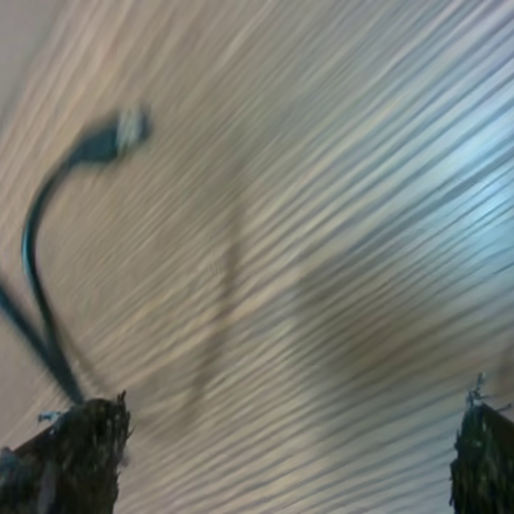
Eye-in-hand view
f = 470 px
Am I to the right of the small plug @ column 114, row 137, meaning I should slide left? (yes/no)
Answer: yes
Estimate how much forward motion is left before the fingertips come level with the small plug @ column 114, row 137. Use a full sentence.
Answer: The along-axis distance from the fingertips to the small plug @ column 114, row 137 works out to 12.8 cm.
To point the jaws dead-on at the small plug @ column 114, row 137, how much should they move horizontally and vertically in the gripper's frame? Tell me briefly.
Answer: Move 7.8 cm left and 3.5 cm up.
